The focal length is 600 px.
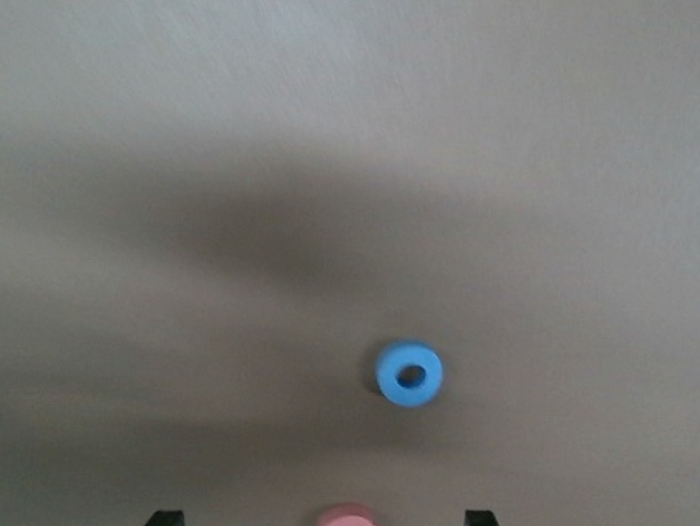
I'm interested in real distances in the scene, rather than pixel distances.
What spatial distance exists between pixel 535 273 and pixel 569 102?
6.2 centimetres

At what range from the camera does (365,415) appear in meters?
0.23

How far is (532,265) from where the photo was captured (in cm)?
22.7

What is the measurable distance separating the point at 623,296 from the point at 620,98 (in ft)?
0.25

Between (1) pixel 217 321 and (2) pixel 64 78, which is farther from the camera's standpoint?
(1) pixel 217 321

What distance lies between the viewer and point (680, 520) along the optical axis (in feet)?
0.89

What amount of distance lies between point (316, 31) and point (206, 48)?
0.116ft

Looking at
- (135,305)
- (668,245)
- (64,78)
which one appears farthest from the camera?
(668,245)

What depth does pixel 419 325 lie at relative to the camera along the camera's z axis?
0.749 feet

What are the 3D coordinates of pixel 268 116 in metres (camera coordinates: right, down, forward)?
(-0.027, -0.048, 0.202)

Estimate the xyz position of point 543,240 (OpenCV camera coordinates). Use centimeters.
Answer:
(7.3, -0.8, 22.6)

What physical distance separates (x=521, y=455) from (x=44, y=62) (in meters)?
0.23

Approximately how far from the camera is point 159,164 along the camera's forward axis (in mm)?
202

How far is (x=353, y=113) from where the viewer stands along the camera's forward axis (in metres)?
0.20

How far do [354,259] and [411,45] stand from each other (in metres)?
0.07

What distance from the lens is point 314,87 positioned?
20.2 cm

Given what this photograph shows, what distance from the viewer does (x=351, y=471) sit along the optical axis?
24.1 cm

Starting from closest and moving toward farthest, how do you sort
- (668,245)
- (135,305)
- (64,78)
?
(64,78), (135,305), (668,245)

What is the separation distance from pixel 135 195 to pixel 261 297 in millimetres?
55

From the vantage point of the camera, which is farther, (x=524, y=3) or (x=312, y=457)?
(x=312, y=457)

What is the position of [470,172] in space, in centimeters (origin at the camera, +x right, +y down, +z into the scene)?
(4.3, -3.2, 21.6)

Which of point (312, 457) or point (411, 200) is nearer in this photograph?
point (411, 200)

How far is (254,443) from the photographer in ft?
0.76
